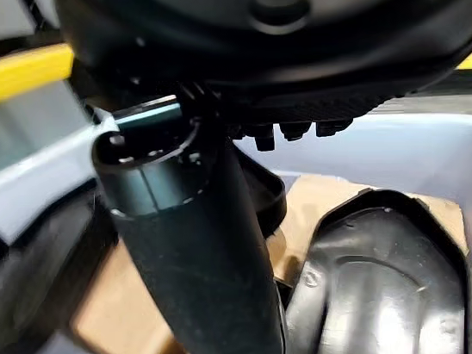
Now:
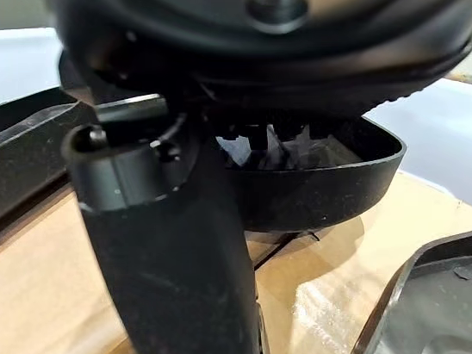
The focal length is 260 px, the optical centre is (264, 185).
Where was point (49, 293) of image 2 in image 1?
[151, 311]
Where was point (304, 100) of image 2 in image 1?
on the gripper
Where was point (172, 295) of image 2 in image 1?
on the gripper
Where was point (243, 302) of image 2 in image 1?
on the gripper
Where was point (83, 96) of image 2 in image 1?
on the gripper
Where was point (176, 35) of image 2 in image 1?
on the gripper
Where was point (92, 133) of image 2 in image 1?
on the gripper
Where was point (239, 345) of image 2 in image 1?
on the gripper
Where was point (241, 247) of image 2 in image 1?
on the gripper
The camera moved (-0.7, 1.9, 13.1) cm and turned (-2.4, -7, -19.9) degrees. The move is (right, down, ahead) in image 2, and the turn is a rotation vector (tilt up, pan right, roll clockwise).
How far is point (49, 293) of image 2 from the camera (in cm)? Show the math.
Same point in image 1: (151, 311)
Lens distortion: small
With the camera's turn undone = (151, 311) rotated by (2.4, 7, 19.9) degrees = (157, 255)
Disparity in x = 157 - 49 = 108 px
Pixels from centre = 157 - 264 = -107 px
Depth = (focal length × move right - pixels from centre × move ahead) / disparity = (260 × (-0.7) - (-107) × 13.1) / 108 = (-182 - (-1401.7)) / 108 = 1219.7 / 108 = 11.3 cm
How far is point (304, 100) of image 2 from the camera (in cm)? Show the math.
Same point in image 1: it moves with the camera, so can't triangulate
Depth by eye ≈ 6.3 cm
